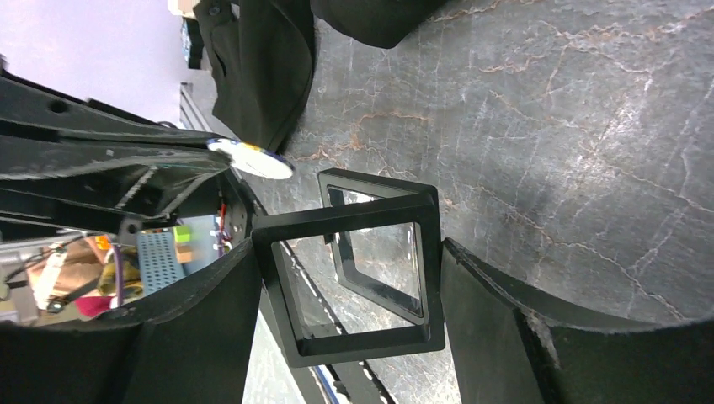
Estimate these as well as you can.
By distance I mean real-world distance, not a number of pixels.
Between point (145, 136) and point (198, 219), the distance is 52.7 cm.
The real-world distance between point (450, 132) and point (322, 275) is approximately 17.0 cm.
From the camera's viewpoint, the closer of point (450, 132) and point (478, 387) is point (478, 387).
In this image, point (198, 219) is behind point (322, 275) by roughly 36.2 cm.
Of point (680, 90) and point (145, 136), the lower depth value goes to point (680, 90).
Point (683, 190) lies at roughly 10.8 cm from the camera.
